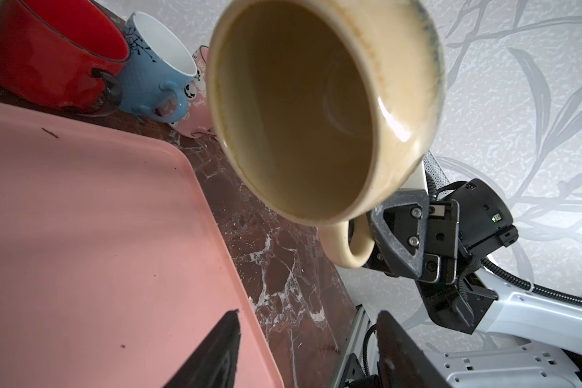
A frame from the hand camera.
Input: If the image were rotated by 180 degrees, would the mug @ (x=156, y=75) lie to the left or right of the handle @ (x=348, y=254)?
Output: right
Input: If the photo is rotated 180 degrees, on which side of the handle does the mug appear, right or left?
Output: right
Input: Judging sizes from this photo as if everything were the same distance away, would you underestimate or overestimate the size of the handle relative to the mug?
Output: overestimate
